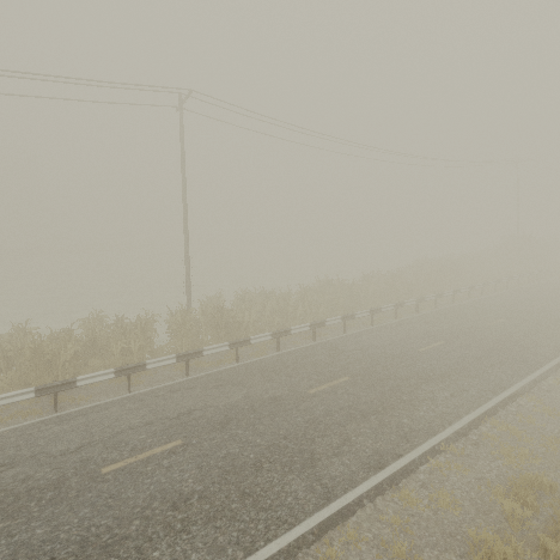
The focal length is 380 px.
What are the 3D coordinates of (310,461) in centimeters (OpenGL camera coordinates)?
(68, -394, -893)

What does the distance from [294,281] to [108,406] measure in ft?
85.7

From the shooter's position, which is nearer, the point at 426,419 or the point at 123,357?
the point at 426,419

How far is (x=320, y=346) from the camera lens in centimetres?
1653

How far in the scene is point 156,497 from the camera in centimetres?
785

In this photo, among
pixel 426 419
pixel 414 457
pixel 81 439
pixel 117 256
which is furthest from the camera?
pixel 117 256

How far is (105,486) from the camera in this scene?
814cm

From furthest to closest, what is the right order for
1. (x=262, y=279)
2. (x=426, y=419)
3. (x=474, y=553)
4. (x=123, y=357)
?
(x=262, y=279) → (x=123, y=357) → (x=426, y=419) → (x=474, y=553)

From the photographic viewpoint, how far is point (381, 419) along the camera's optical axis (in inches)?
418

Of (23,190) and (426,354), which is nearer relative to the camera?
(426,354)

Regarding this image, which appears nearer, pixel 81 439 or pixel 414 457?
pixel 414 457

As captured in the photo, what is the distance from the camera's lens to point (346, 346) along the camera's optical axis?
53.7 ft

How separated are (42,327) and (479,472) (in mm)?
22782

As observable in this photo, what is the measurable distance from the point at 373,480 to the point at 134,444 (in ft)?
18.0

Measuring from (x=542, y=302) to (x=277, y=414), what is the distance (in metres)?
21.1

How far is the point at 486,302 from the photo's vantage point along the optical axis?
80.0 feet

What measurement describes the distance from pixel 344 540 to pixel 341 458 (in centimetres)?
198
